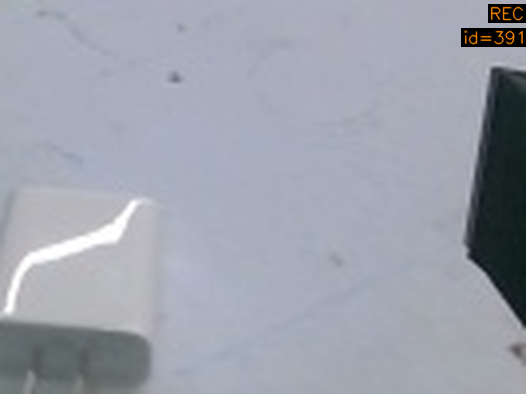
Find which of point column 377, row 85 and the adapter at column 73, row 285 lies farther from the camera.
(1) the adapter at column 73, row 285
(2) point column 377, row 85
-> (2) point column 377, row 85
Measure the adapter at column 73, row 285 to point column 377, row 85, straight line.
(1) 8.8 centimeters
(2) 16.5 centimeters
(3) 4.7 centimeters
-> (2) 16.5 centimeters
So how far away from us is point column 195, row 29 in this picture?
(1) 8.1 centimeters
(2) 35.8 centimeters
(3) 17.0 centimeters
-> (2) 35.8 centimeters
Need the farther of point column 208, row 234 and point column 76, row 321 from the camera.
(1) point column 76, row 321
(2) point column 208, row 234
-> (2) point column 208, row 234
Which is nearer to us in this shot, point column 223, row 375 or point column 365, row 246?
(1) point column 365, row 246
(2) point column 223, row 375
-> (2) point column 223, row 375
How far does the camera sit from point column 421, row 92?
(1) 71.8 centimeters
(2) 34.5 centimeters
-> (2) 34.5 centimeters
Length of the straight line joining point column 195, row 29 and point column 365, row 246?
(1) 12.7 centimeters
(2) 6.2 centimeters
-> (1) 12.7 centimeters
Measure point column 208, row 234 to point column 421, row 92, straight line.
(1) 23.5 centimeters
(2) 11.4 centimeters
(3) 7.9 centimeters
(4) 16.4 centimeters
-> (2) 11.4 centimeters
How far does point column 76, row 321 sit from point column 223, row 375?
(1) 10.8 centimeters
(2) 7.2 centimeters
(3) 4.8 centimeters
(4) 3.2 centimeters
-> (3) 4.8 centimeters
